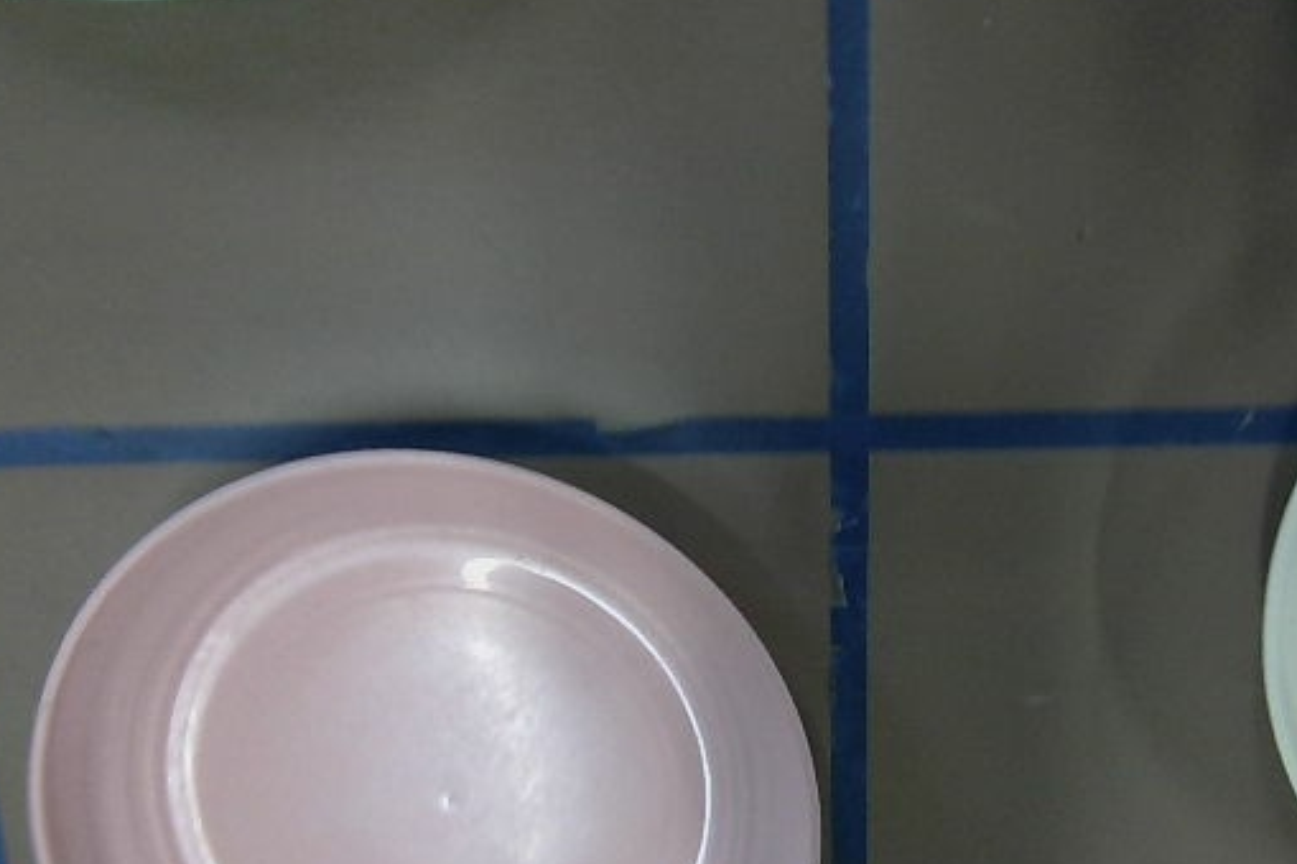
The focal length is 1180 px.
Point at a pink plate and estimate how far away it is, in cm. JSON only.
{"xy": [426, 806], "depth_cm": 30.7}
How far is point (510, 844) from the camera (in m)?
0.309
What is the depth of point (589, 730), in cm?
30.1
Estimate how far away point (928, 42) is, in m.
0.266
